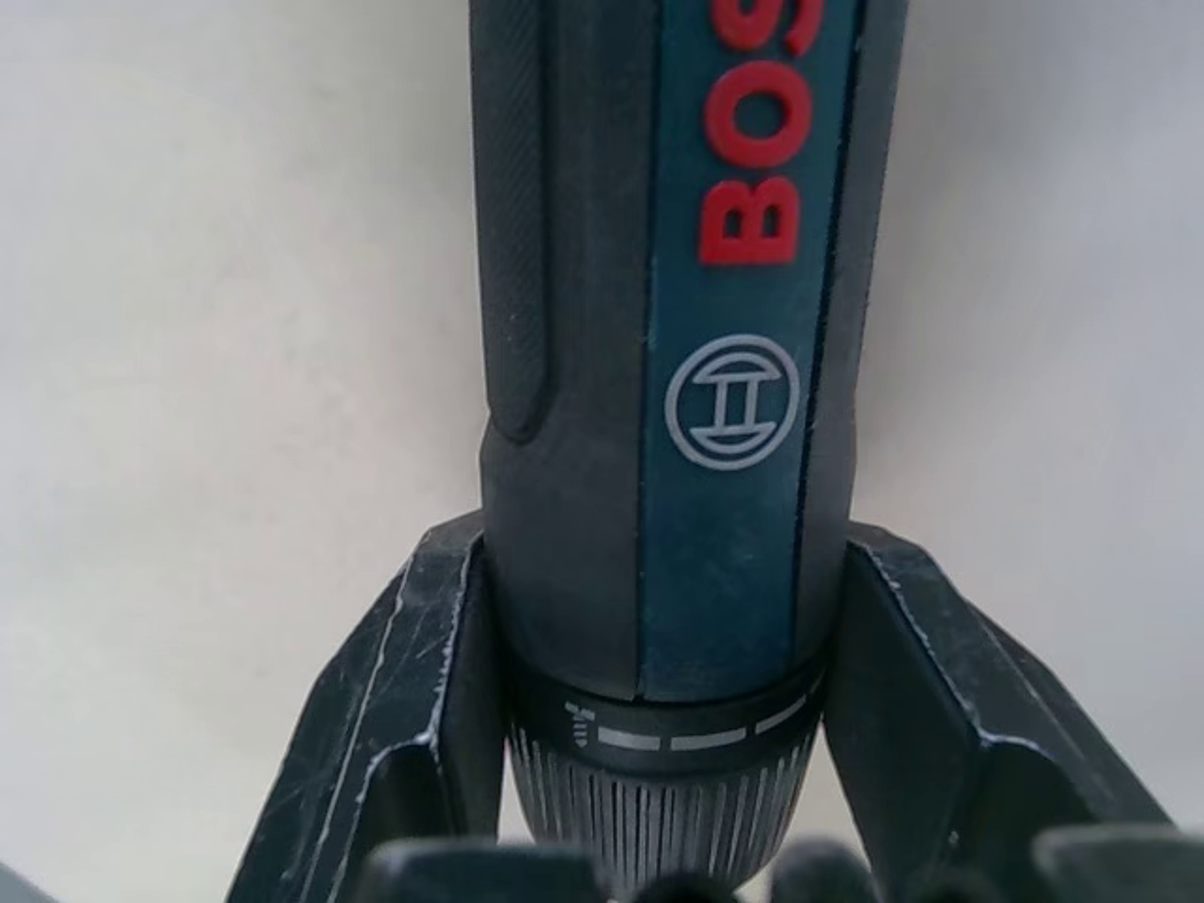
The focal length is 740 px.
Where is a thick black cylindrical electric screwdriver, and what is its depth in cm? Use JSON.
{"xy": [683, 151], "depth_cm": 5.6}
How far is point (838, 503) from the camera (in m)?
0.070
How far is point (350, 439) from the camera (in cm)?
10.1
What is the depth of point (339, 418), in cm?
10.0
